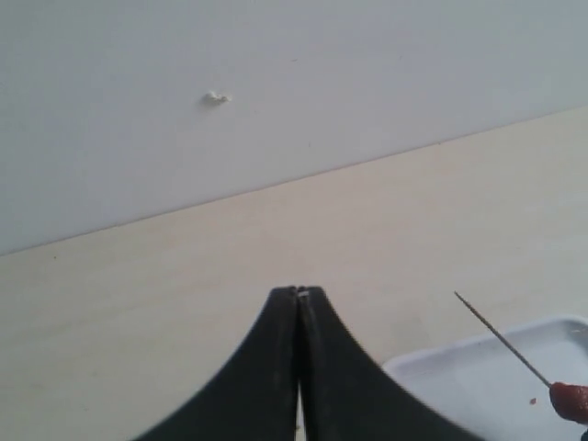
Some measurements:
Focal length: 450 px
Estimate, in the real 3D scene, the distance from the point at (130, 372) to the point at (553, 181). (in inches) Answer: My estimate is 17.6 inches.
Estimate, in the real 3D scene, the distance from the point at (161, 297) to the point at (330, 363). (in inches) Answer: My estimate is 13.8 inches.
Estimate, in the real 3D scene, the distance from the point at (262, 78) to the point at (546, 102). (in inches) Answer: My estimate is 14.2 inches.
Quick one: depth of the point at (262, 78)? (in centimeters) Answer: The depth is 39.6 centimeters.
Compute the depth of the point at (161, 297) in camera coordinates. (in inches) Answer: I'd estimate 15.9 inches.
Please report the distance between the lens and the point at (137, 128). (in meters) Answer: Roughly 0.392 meters from the viewpoint.
